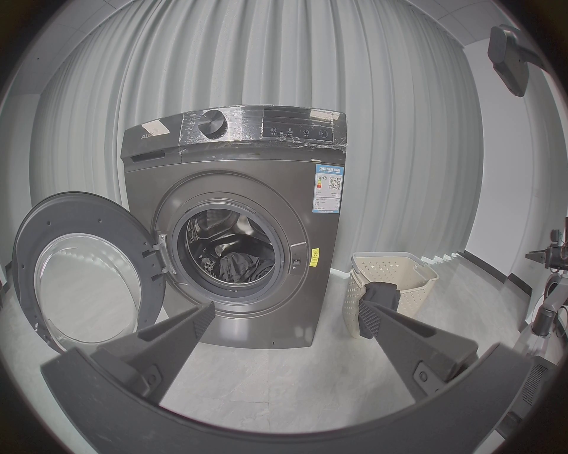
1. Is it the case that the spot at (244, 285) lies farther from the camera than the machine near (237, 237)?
No
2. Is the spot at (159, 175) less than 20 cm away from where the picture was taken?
No
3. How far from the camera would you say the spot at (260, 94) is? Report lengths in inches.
26.2 in
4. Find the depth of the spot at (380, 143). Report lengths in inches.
32.5 in
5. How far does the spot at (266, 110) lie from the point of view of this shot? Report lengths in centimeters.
28.2 cm
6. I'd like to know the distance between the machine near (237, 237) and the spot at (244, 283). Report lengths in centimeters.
24.3 cm
